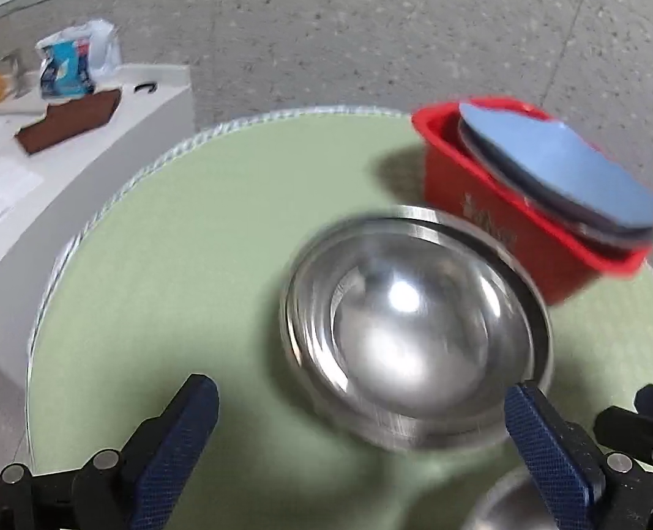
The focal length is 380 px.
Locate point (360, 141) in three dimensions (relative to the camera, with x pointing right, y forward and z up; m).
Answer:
(0.040, 0.451, 0.154)

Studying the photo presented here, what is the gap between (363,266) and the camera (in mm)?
244

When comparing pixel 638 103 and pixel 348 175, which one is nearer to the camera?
pixel 348 175

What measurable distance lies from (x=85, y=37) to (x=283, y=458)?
850 mm

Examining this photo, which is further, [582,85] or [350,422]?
[582,85]

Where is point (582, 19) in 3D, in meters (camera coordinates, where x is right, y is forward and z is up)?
(0.446, 0.448, 0.450)

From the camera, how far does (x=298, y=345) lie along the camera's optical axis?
0.662 feet

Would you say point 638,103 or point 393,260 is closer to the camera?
point 393,260

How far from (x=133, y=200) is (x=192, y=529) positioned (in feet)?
1.019

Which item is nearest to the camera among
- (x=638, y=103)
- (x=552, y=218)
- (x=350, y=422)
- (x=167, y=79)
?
(x=350, y=422)

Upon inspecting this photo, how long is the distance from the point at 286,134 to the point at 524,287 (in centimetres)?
33.3

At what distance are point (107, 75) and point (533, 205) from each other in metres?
0.889

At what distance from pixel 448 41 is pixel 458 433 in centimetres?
64.5

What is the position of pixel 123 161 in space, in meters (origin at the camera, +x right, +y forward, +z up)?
(-0.383, 0.613, 0.193)

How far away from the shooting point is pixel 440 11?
20.76 inches

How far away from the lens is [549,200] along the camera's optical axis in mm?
239

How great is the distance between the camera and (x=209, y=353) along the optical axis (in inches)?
10.46

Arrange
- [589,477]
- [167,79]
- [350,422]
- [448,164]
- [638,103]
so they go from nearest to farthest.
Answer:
[589,477] < [350,422] < [448,164] < [638,103] < [167,79]

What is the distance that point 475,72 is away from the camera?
0.596 m

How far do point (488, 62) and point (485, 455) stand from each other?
644mm

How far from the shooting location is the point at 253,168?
1.306 ft

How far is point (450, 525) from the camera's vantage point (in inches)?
7.83

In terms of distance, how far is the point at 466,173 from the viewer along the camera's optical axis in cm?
29.5
